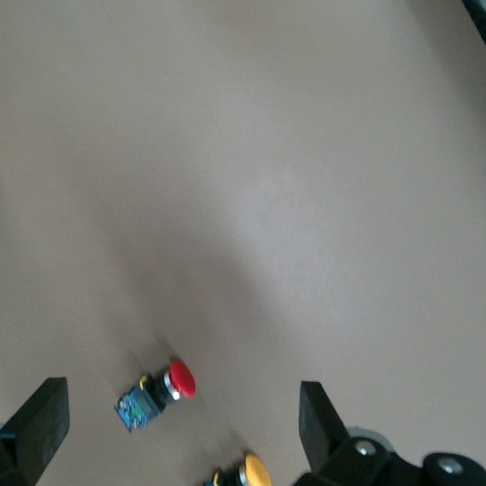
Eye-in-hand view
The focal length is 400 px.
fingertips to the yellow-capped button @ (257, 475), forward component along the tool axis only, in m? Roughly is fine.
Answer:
0.20 m
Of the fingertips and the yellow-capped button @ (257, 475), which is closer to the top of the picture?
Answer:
the fingertips
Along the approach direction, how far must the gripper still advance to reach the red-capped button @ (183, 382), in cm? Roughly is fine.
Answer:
22 cm
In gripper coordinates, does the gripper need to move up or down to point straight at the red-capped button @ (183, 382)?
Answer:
down
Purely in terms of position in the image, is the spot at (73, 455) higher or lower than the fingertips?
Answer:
lower
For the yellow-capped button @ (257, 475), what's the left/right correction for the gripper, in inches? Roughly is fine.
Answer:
2 in to the right
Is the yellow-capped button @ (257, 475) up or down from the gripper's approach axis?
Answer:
down
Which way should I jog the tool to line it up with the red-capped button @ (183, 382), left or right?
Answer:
left
